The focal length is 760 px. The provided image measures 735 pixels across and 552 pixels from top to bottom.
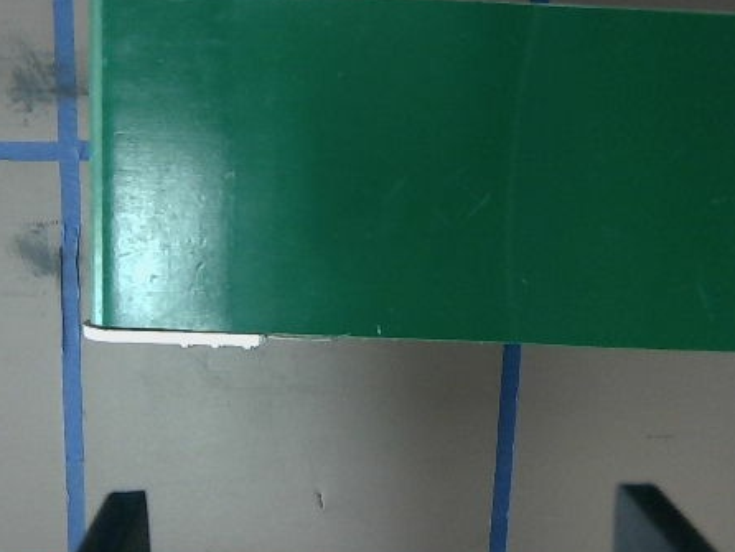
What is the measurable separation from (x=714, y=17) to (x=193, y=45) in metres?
0.224

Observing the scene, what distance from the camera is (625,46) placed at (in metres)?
0.330

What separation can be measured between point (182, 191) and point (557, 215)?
0.167 metres

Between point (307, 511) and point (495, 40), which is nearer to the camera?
point (495, 40)

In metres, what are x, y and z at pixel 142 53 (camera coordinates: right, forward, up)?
(-0.096, 0.314, 0.095)

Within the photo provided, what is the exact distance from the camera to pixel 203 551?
44.3 cm

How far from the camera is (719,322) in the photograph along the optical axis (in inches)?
14.15

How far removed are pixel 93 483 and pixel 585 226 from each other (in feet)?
0.983

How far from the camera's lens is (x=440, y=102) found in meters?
0.329

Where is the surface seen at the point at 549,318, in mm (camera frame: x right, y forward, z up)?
(82, 353, -19)

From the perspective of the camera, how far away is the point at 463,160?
13.20 inches

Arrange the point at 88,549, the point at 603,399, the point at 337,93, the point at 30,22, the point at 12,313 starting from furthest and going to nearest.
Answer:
the point at 603,399
the point at 12,313
the point at 30,22
the point at 337,93
the point at 88,549

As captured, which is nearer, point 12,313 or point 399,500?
point 12,313

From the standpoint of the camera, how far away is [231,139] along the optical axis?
32.6 cm

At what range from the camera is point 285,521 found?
0.443 m

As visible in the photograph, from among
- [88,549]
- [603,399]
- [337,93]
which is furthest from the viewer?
[603,399]

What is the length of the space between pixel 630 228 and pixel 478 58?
102 mm

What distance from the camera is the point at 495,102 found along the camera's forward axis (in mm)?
331

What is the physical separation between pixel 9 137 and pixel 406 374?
24.8 cm

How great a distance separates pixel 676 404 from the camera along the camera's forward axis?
444mm

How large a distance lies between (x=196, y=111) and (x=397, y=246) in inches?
4.18

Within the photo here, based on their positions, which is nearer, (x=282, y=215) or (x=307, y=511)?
(x=282, y=215)

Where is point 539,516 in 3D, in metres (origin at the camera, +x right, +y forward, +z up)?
(0.098, 0.453, -0.137)
